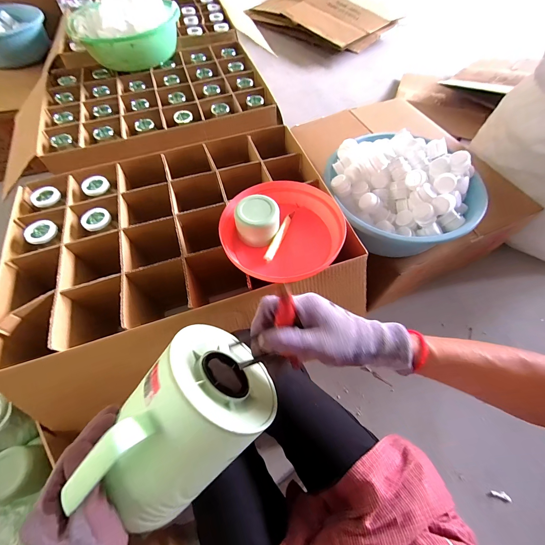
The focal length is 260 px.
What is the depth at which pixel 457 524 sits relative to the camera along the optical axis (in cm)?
37.4

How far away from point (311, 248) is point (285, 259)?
0.057 meters

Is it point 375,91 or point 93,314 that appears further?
point 375,91

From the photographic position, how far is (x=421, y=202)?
60.0 cm

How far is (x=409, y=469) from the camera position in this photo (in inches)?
15.51

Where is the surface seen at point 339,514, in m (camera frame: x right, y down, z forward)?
(0.095, 0.343, 0.373)

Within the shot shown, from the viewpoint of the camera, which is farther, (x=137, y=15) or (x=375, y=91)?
(x=375, y=91)

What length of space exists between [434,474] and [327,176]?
0.628 m

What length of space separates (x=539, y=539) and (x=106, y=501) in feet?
3.260

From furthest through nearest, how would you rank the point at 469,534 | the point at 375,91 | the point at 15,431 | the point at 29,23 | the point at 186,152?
the point at 375,91, the point at 29,23, the point at 186,152, the point at 15,431, the point at 469,534

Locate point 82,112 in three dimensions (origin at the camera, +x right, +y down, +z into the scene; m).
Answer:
(-0.589, -0.497, 0.815)

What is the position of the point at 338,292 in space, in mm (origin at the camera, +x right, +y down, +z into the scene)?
(133, 41, 531)

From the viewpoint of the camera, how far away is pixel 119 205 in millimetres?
595

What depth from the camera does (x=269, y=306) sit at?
253 millimetres

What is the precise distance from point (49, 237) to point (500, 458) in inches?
50.30

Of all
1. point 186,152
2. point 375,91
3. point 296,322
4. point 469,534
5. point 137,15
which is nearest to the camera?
point 296,322

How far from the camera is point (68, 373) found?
1.389ft

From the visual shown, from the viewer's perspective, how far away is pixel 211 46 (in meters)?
1.029

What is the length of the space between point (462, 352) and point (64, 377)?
556 mm

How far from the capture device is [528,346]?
1341 millimetres

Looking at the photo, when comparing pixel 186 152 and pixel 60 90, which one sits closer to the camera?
pixel 186 152

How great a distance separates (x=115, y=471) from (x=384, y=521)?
1.107 ft

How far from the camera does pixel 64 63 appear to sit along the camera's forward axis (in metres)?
1.015
